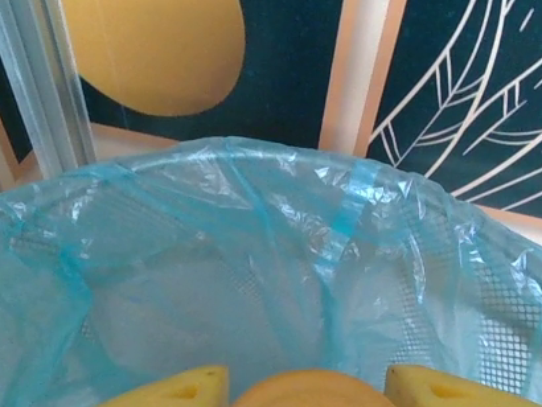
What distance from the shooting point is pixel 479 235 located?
8.15 inches

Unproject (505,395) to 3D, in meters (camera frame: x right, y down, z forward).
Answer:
(0.034, 0.028, 0.074)

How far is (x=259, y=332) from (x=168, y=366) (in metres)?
0.05

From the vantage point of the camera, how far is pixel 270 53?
0.40 m

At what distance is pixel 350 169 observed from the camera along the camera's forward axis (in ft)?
0.74

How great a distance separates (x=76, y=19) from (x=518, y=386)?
39.7 centimetres

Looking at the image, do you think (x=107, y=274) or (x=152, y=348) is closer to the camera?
(x=107, y=274)

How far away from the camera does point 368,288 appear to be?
25.4 cm

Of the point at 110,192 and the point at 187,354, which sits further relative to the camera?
the point at 187,354

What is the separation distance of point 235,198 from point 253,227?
1.9 cm

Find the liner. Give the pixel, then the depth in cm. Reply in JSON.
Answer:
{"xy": [262, 267], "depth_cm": 26.6}

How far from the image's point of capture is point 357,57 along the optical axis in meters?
0.38

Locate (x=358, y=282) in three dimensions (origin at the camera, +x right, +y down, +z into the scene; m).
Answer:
(0.043, 0.038, 0.255)

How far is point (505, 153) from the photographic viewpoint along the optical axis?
413 mm

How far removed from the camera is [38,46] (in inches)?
16.37

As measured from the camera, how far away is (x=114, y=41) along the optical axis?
1.394ft

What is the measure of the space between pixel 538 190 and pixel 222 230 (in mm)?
308

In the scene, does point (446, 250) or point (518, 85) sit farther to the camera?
point (518, 85)
